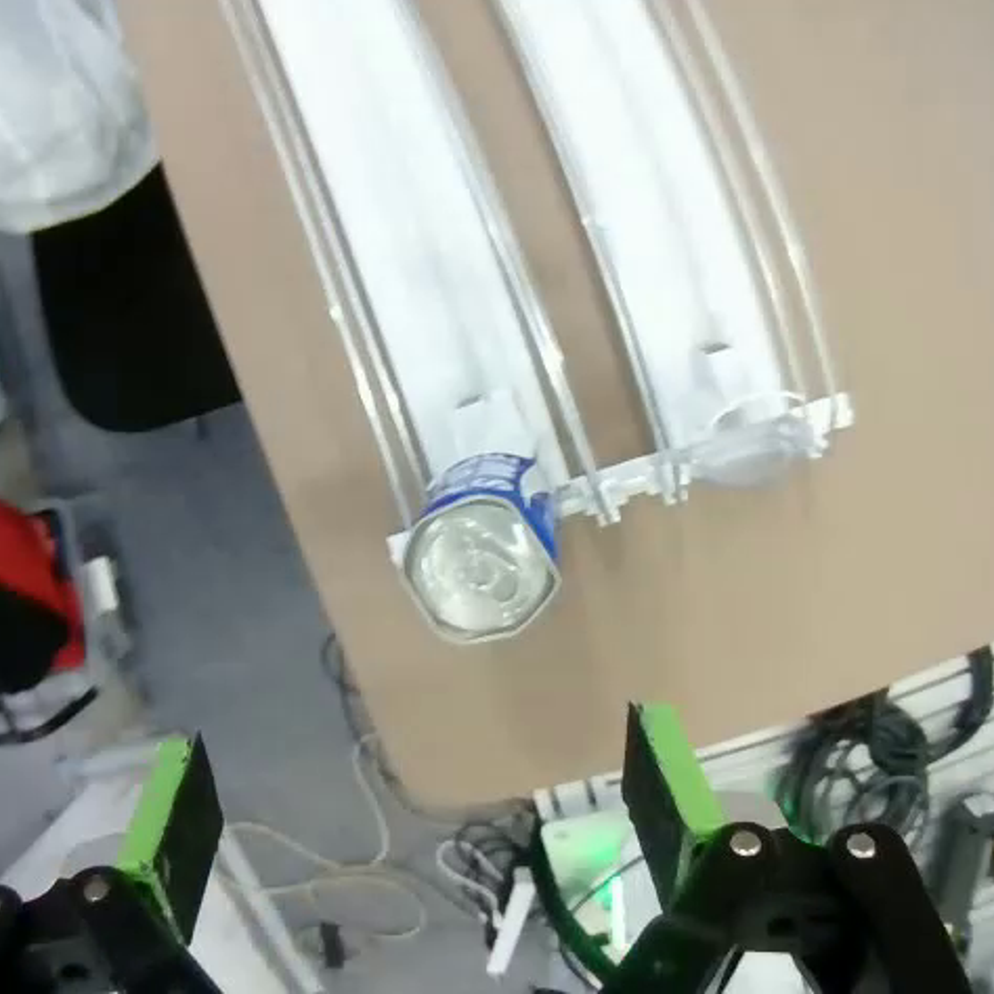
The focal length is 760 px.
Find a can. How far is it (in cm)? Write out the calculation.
Position in the image: (481, 552)
Opposite edges: (404, 553), (557, 543)
Size in the image = sqrt((557 - 404)^2 + (553 - 543)^2) = 153 px
Real size ≈ 5.2 cm
Distance = focal length * real size / size in the image = 760 * 5.2 / 153 = 25.8 cm
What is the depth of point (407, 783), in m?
0.44
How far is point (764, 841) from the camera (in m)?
0.09
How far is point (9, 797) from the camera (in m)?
1.80
